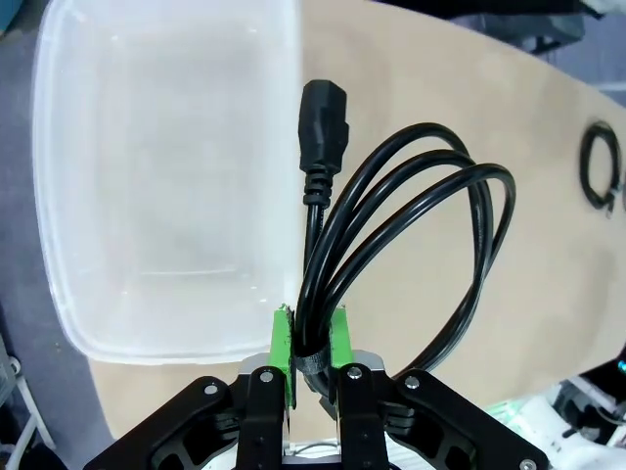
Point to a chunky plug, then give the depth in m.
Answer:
[325, 121], 0.143 m

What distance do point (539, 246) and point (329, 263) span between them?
50.6 cm

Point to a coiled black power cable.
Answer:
(411,236)

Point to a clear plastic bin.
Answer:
(157, 176)

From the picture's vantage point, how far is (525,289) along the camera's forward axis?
1.661 ft

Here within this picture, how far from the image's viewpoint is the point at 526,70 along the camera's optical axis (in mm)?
410

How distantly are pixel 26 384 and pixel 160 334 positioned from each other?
160.3 cm

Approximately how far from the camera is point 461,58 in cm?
38.6

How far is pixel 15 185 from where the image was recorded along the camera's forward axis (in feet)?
3.314

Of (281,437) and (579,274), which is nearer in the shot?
(281,437)

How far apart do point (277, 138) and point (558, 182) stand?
445 millimetres

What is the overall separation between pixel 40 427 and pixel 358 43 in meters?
2.007

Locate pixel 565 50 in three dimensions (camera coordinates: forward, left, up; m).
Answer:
(1.365, -1.375, 1.036)

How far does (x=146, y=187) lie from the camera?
34.4cm

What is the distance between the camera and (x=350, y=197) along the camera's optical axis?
13.3 cm

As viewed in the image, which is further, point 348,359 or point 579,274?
point 579,274

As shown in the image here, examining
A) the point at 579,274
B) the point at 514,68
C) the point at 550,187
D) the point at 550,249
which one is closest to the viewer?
the point at 514,68

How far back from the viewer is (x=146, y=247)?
35.8cm

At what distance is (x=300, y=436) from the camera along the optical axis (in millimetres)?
480

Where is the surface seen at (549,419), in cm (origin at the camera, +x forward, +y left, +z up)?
(73.1, -64.9, -48.8)
